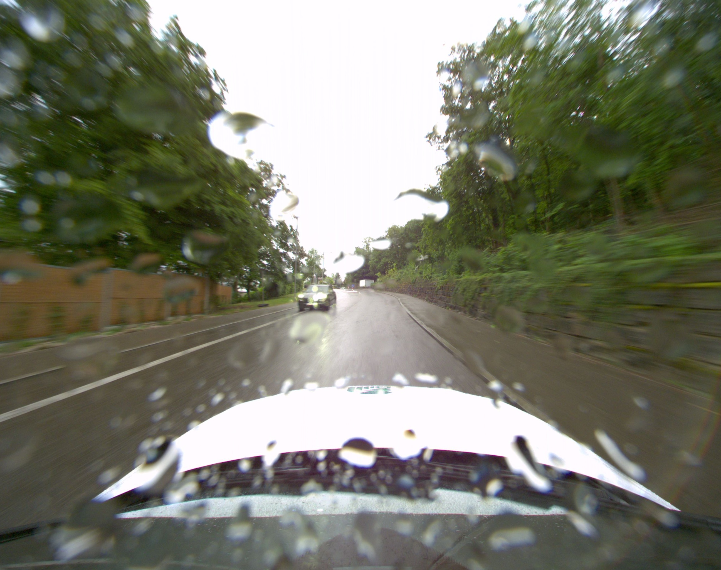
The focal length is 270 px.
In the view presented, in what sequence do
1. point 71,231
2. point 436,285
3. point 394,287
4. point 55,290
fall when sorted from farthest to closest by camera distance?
1. point 394,287
2. point 436,285
3. point 71,231
4. point 55,290

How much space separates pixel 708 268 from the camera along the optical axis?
12.1ft

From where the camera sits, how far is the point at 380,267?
75.5 metres

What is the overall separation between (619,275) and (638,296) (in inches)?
20.2

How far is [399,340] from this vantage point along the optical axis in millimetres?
7672

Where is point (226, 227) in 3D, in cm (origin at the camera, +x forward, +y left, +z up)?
(1240, 641, 254)

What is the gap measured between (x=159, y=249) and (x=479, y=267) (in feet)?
49.5

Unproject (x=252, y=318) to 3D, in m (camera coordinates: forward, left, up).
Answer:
(12.90, 5.39, -1.64)

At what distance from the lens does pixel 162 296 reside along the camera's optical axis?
10489 mm

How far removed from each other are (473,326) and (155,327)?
11.1 meters

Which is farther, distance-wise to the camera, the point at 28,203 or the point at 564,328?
the point at 28,203

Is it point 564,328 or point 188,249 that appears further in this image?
point 188,249

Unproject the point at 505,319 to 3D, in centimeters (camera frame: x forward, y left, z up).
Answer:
(903, -467, -121)

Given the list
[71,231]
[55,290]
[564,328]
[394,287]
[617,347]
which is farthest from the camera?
[394,287]

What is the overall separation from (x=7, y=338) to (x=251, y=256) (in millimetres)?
10818

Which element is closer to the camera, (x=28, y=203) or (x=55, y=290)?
(x=55, y=290)

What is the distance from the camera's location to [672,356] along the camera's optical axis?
3.90 metres

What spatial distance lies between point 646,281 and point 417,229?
75958 millimetres

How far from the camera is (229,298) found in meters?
28.2

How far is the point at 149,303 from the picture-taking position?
9842mm

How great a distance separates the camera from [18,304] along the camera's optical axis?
6.17 meters

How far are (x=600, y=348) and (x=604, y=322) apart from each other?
1.69 ft

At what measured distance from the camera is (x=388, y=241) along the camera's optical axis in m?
78.7
